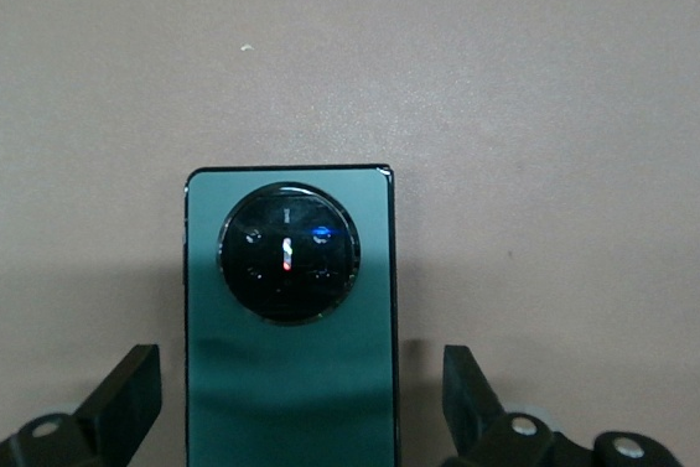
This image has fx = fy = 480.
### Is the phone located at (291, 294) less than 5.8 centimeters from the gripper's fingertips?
yes

